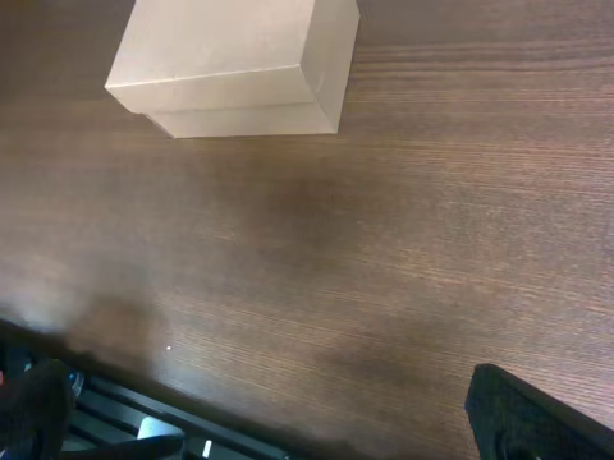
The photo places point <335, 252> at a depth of 35.0 cm.
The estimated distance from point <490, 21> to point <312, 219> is 22.8 cm.
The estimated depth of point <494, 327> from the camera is 29.5 cm.
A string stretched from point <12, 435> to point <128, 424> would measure 32.9 cm.
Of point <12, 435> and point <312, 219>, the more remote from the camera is point <312, 219>.
